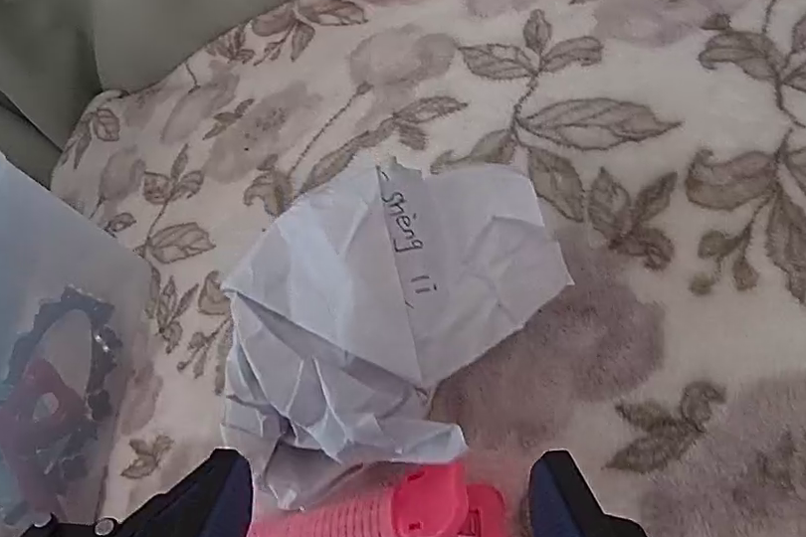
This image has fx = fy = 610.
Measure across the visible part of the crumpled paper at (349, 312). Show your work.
Physical size ≈ 7.3 cm
Edges: (232, 314), (540, 310)
Size in pixels = √((540 − 232)² + (314 − 310)²) = 308 px
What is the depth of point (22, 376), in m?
0.231
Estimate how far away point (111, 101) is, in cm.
43.3
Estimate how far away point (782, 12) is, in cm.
17.7
